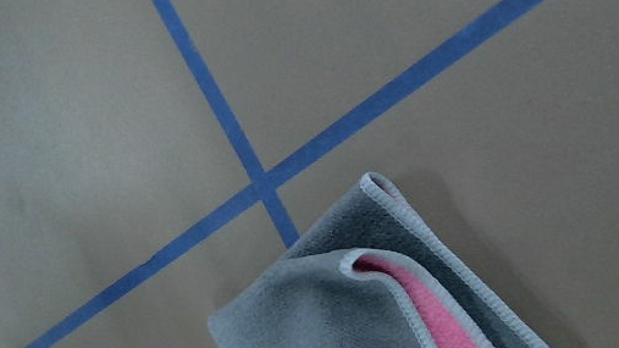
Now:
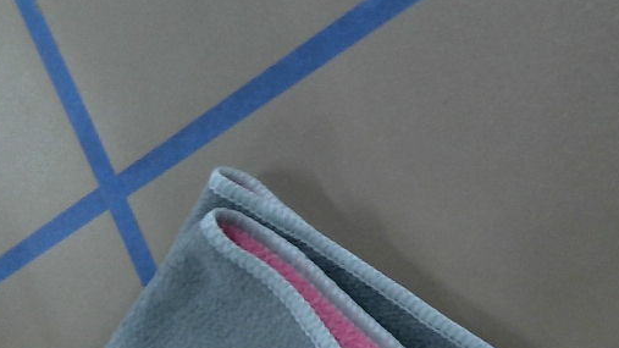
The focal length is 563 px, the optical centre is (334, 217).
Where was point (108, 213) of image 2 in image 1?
[260, 202]
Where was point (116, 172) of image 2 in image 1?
[265, 171]
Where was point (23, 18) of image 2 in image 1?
[186, 58]
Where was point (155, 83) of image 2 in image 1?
[296, 101]
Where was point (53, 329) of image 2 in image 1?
[216, 296]
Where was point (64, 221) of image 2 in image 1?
[223, 211]
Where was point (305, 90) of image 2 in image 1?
[417, 99]
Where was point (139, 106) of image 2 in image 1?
[283, 119]
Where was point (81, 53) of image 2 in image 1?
[234, 81]
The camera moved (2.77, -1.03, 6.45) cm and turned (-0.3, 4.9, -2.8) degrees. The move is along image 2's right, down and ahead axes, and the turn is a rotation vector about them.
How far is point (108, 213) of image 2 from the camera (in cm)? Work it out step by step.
Same point in image 1: (260, 202)
Lens distortion: small
With the camera's turn undone = (260, 202) rotated by (0.3, -4.9, 2.8) degrees = (211, 194)
Shift in x = 211 - 108 = 103 px
Pixels from centre = 211 - 334 = -123 px
Depth = (focal length * move right - pixels from centre * move ahead) / shift = (563 * 2.77 - (-123) * 6.45) / 103 = (1559.51 - (-793.35)) / 103 = 2352.86 / 103 = 22.8 cm
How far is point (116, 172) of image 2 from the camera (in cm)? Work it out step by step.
Same point in image 1: (265, 171)
Lens distortion: small
With the camera's turn undone = (265, 171) rotated by (0.3, -4.9, 2.8) degrees = (218, 163)
Shift in x = 218 - 116 = 102 px
Pixels from centre = 218 - 334 = -116 px
Depth = (focal length * move right - pixels from centre * move ahead) / shift = (563 * 2.77 - (-116) * 6.45) / 102 = (1559.51 - (-748.2)) / 102 = 2307.71 / 102 = 22.6 cm
